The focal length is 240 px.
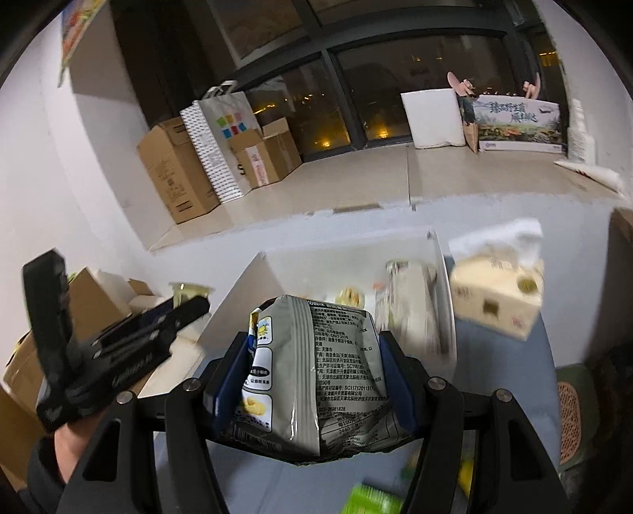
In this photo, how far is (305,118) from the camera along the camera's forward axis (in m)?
0.820

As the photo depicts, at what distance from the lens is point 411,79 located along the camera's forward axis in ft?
1.917

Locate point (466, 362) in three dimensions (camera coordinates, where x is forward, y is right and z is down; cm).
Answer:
(24.7, 19.4, 11.2)

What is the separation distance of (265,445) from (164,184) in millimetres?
967

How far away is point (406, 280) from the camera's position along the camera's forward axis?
0.277m

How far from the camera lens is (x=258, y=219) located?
53.4 centimetres

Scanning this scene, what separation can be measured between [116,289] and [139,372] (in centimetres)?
140.3

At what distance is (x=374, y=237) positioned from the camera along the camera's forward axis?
1.091 ft

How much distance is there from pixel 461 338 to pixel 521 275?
0.387 ft

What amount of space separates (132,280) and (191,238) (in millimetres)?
756

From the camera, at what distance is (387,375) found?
9.6 cm

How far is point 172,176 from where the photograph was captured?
725mm

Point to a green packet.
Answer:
(368, 500)

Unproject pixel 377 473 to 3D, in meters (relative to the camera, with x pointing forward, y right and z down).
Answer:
(0.185, 0.069, 0.212)

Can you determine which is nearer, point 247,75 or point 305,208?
point 305,208

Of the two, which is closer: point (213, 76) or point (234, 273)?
point (234, 273)

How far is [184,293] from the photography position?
204mm

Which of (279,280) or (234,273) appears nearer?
(279,280)
